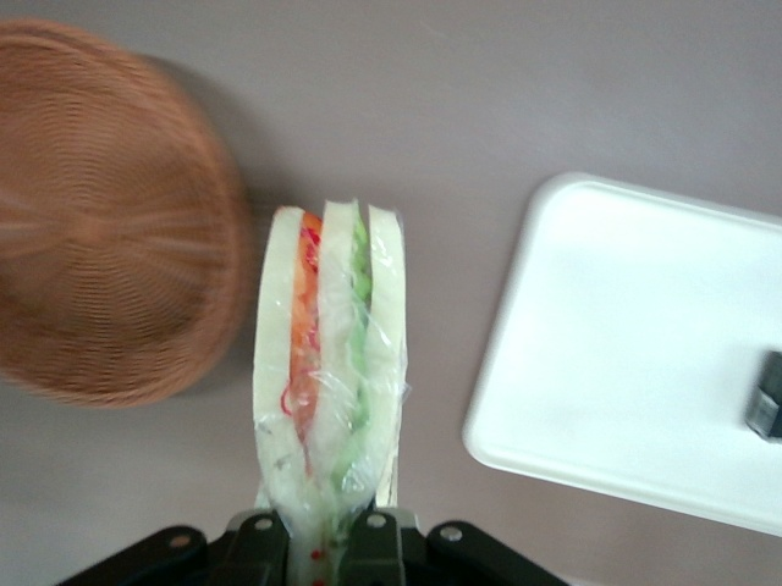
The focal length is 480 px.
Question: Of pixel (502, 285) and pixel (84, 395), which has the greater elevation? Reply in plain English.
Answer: Pixel (84, 395) is higher.

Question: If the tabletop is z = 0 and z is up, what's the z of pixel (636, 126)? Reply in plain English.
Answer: Its height is 0 millimeters.

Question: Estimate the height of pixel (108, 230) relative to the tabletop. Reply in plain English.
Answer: Its height is 18 millimeters.

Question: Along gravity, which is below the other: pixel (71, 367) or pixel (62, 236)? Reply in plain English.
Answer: It's pixel (62, 236).

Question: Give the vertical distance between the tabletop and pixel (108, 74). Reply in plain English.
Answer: Its height is 42 millimeters.

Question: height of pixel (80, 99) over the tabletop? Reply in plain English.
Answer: It's 23 millimeters up.

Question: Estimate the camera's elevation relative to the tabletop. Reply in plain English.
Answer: The camera is at 392 millimeters.

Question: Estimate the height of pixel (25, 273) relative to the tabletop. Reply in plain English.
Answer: Its height is 20 millimeters.

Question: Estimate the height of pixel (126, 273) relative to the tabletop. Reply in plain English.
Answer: Its height is 18 millimeters.

